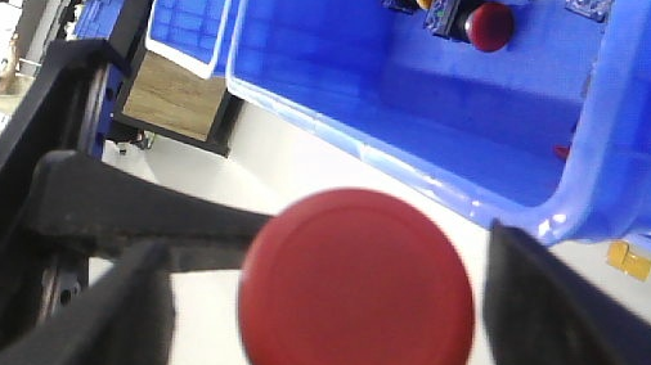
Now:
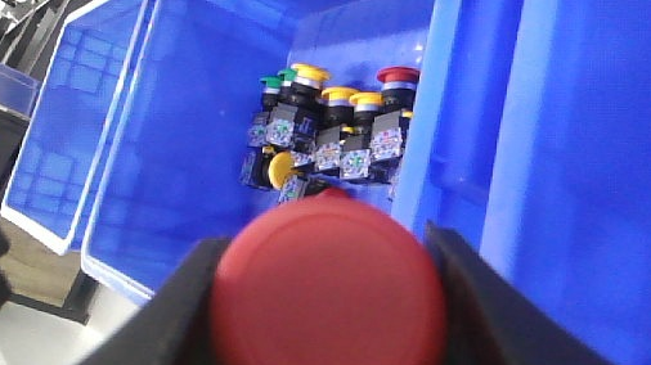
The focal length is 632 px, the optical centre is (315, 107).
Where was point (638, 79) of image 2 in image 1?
out of view
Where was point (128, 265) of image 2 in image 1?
[272, 88]
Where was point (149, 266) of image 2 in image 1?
[295, 89]
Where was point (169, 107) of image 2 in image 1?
out of view
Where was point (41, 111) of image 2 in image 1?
out of view
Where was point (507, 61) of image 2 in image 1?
out of view
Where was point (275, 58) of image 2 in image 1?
out of view
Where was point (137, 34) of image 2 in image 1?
out of view
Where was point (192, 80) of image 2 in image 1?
out of view
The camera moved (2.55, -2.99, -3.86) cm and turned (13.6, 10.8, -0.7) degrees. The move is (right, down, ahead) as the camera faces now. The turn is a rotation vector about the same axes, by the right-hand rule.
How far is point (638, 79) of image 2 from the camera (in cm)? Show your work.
Match in image 1: out of view, so can't triangulate
Depth ≈ 26.3 cm
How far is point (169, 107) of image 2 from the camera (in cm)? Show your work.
Match in image 1: out of view, so can't triangulate
Depth ≈ 63.7 cm
